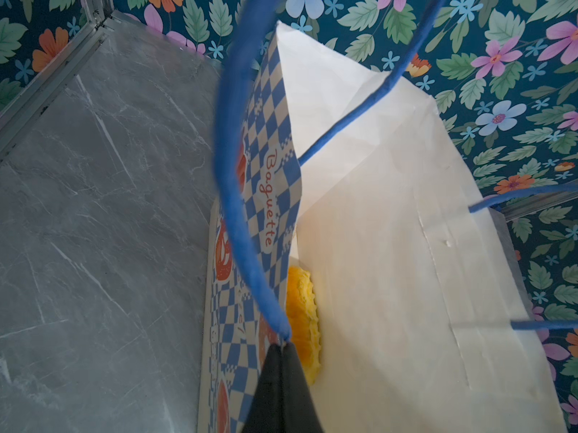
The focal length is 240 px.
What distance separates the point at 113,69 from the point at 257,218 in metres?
0.472

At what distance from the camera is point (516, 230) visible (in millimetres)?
784

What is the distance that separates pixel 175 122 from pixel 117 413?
394mm

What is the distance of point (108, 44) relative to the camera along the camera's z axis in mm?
426

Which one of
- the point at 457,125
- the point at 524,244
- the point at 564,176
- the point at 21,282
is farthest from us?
the point at 524,244

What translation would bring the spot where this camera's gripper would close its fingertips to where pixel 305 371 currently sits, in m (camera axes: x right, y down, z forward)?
(0.021, 0.115, 0.184)

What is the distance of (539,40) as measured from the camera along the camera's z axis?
43.4 centimetres

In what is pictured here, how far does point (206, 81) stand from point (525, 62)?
612mm

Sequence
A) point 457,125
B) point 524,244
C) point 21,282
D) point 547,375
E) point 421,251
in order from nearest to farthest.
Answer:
point 547,375, point 421,251, point 21,282, point 457,125, point 524,244

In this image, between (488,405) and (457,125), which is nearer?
(488,405)

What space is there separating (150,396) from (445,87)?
2.336 ft

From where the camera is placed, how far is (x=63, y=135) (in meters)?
0.341

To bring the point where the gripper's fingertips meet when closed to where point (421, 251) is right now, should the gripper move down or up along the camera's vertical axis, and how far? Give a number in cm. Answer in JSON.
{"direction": "up", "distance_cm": 2.4}

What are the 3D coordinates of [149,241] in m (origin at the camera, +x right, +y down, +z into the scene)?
(-0.195, 0.033, 0.335)

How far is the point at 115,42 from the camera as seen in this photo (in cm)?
43.5

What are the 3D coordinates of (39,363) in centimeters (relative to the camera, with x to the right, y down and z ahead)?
(-26.3, 14.6, 24.7)

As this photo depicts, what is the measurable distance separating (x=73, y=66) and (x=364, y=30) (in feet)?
1.678

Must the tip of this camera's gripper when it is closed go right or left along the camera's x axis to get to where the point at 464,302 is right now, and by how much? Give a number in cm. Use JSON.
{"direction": "right", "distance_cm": 12.7}

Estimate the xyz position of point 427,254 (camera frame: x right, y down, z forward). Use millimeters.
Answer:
(113, 29, 201)

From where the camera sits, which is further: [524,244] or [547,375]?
[524,244]

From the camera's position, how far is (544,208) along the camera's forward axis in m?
0.726

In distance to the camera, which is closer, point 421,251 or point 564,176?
point 421,251

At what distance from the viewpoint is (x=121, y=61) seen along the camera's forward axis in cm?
42.4

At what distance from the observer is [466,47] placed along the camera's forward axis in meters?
0.458

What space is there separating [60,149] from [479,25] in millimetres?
695

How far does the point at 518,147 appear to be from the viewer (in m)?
0.611

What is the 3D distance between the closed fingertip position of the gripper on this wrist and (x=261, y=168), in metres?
0.083
